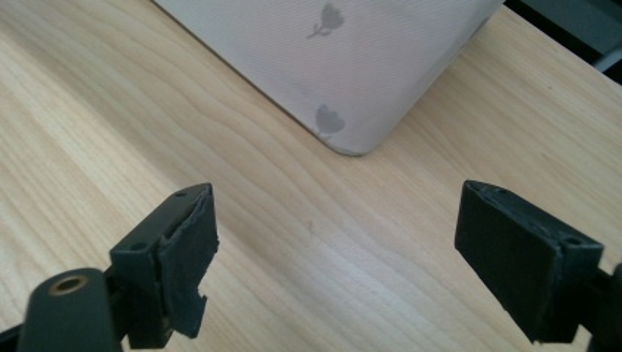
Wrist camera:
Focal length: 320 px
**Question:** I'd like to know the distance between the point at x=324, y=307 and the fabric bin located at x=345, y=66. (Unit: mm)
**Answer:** Somewhere around 119 mm.

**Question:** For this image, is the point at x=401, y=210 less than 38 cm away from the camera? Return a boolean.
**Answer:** True

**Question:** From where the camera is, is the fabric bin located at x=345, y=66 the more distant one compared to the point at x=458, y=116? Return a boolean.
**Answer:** False

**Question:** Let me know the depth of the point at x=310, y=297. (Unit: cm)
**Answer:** Approximately 16.0 cm.

